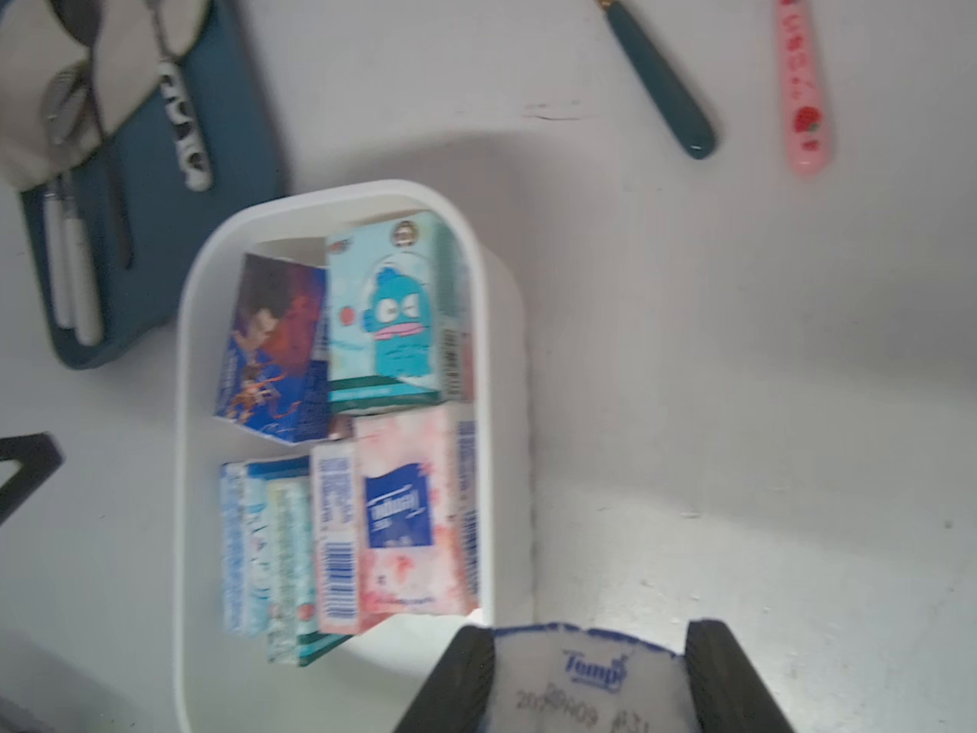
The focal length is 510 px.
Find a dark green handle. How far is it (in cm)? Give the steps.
Pixel: (672, 97)
Endpoints: (612, 3), (708, 154)
Apparent span = √((708 - 612)² + (154 - 3)²) = 179 px
True span ≈ 8.0 cm
Distance = focal length · true span / apparent span = 510 · 8.0 / 179 = 22.8 cm
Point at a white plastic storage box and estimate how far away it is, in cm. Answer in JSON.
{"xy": [273, 724], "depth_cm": 23.8}
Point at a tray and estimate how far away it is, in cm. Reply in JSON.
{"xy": [176, 216], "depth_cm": 33.2}
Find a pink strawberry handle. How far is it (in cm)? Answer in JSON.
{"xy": [805, 110], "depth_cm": 20.0}
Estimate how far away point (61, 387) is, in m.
0.373
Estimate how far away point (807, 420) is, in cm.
20.6
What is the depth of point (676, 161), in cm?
22.8
